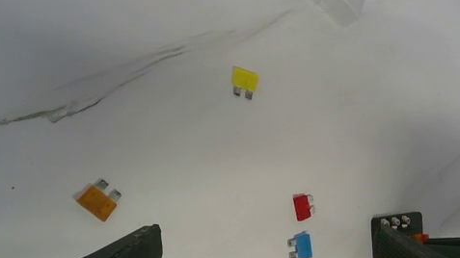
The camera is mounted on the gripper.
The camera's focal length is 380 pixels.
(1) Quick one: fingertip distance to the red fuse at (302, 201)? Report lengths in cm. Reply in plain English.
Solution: The separation between the fingertips and the red fuse at (302, 201) measures 15.0 centimeters.
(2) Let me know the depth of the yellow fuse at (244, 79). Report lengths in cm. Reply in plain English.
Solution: The depth of the yellow fuse at (244, 79) is 27.3 centimeters.
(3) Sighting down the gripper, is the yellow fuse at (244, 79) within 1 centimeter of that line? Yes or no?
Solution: No.
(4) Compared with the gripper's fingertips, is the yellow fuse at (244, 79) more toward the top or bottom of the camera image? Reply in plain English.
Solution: The yellow fuse at (244, 79) is closer to the top edge than the gripper's fingertips.
